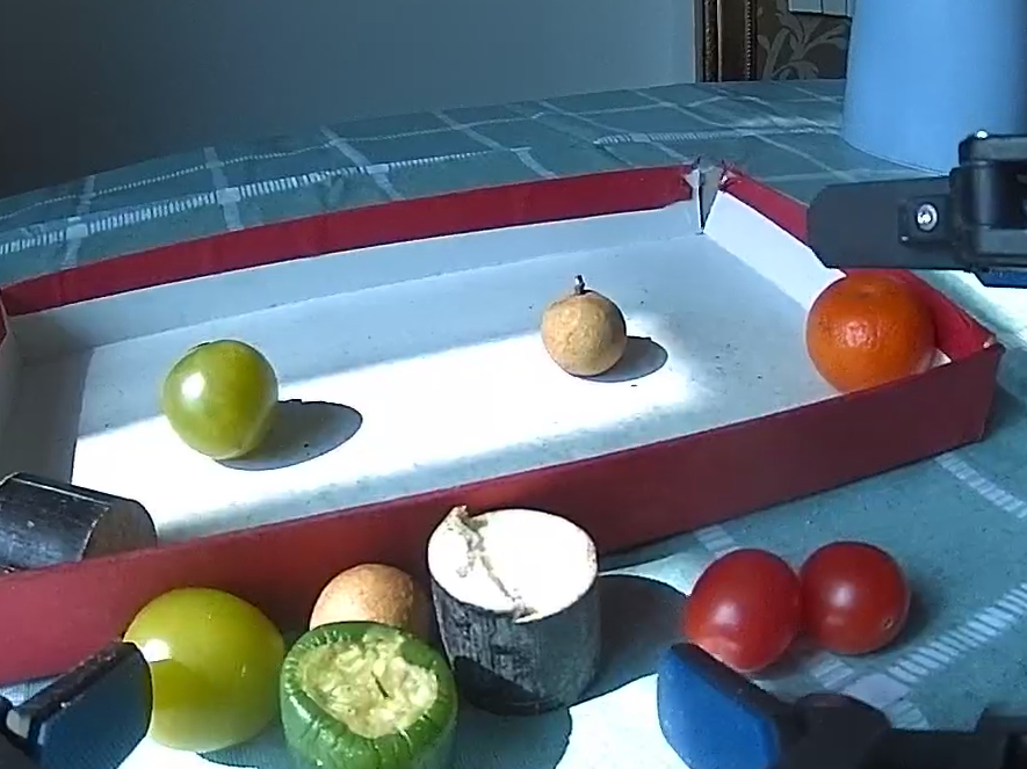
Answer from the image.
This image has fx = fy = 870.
1. will need to grip the green tomato located at x=222, y=391, how wide is it
34 mm or so.
2. how far the blue kettle located at x=944, y=29 from the green tomato located at x=222, y=391
I'd say 519 mm.
